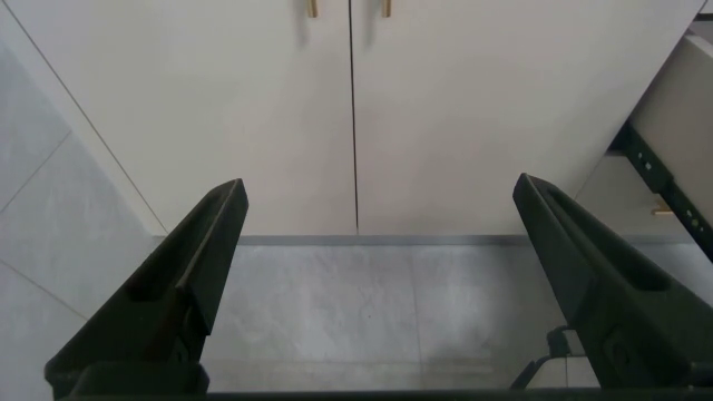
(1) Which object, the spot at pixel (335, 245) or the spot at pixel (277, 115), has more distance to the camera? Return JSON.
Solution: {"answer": "spot at pixel (335, 245)"}
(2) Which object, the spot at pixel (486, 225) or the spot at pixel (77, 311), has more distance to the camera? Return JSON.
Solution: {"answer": "spot at pixel (486, 225)"}
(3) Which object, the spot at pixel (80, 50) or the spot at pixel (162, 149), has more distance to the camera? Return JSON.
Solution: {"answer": "spot at pixel (162, 149)"}
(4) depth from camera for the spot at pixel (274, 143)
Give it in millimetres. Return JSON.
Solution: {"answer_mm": 549}
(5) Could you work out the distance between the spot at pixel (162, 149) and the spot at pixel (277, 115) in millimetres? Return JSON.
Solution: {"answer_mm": 205}
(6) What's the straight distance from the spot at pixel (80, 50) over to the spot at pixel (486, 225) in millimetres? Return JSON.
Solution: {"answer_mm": 686}
